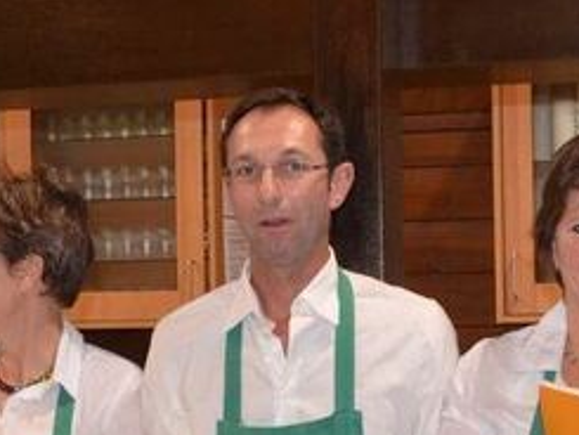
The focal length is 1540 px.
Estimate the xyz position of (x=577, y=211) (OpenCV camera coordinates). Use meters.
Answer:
(0.40, -0.01, 2.09)

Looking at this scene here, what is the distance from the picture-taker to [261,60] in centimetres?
286

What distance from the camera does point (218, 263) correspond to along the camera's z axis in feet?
17.8

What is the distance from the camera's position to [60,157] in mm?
5818

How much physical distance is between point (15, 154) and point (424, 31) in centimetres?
328

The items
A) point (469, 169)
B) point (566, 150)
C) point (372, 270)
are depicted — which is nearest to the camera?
point (566, 150)

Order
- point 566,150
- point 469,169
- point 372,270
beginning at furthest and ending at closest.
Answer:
point 469,169 > point 372,270 > point 566,150

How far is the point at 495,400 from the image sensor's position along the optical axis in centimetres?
217

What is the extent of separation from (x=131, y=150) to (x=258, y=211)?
3.37m

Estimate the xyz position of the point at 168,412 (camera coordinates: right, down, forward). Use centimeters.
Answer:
(-18, 30, 241)

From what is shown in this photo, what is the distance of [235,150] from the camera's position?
2401 millimetres

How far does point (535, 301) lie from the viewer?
503 cm

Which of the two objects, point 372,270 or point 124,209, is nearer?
point 372,270

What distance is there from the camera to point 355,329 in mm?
2374

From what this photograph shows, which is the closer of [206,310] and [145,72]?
[206,310]

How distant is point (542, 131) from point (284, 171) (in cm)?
287

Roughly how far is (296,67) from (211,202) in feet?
8.72

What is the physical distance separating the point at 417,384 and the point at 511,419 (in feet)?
0.74

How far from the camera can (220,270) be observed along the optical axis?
5433 mm

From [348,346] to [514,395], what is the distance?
1.01 feet

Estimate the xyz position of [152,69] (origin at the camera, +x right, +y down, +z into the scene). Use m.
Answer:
(-0.26, -0.28, 2.97)

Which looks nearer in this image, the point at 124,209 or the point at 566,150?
the point at 566,150

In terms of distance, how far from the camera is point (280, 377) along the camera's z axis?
7.81ft
